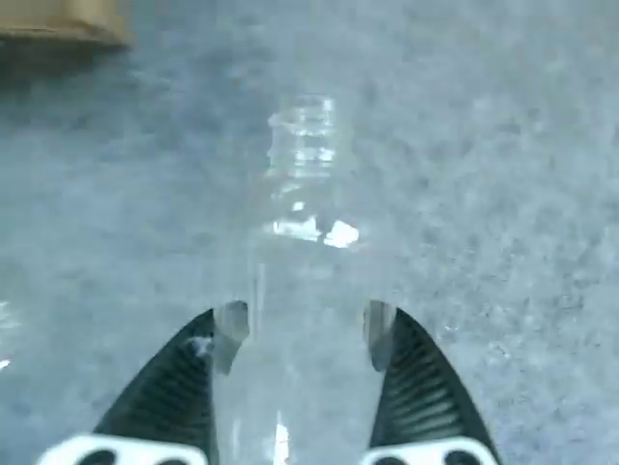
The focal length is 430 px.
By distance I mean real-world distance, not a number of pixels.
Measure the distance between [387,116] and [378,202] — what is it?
0.116 ft

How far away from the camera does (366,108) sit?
0.576ft

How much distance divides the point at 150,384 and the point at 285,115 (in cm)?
11.7

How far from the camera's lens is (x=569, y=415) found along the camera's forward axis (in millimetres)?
217

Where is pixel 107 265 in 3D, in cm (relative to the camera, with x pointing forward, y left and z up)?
(18.3, 8.9, -1.4)

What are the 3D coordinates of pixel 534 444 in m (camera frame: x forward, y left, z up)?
(0.221, -0.108, -0.107)

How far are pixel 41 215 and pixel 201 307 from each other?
0.074 m

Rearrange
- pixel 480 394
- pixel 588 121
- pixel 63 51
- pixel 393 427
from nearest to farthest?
pixel 393 427
pixel 63 51
pixel 588 121
pixel 480 394

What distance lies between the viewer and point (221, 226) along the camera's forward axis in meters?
0.182

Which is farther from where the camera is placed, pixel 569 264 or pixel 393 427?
pixel 569 264

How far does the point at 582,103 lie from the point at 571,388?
134mm

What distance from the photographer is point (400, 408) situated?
89 millimetres

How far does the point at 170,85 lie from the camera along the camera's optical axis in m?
0.168

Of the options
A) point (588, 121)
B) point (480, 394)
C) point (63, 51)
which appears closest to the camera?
point (63, 51)

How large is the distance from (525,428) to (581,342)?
0.170ft

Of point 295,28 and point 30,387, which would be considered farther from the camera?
point 30,387

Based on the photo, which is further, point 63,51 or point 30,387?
point 30,387

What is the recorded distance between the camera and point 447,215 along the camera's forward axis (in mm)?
188

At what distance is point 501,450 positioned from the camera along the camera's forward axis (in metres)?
0.221

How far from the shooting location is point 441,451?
7.3cm

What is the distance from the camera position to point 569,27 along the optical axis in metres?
0.175

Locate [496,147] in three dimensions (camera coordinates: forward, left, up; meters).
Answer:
(0.183, -0.074, 0.036)

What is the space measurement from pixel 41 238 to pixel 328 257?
0.117 m
